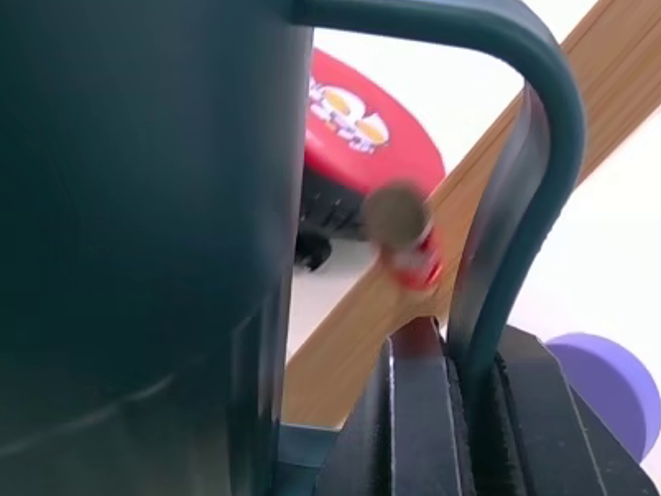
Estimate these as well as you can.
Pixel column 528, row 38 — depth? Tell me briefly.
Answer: Looks like 6.5 cm.
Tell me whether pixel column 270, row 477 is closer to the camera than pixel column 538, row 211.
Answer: No
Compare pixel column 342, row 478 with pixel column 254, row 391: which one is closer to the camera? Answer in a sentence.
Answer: The nearer one is pixel column 342, row 478.
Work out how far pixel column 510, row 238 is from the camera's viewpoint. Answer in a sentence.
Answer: The depth is 7.2 cm.
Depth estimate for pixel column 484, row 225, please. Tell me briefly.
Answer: 8.1 cm.
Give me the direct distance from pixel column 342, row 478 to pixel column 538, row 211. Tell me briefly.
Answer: Somewhere around 3.5 cm.
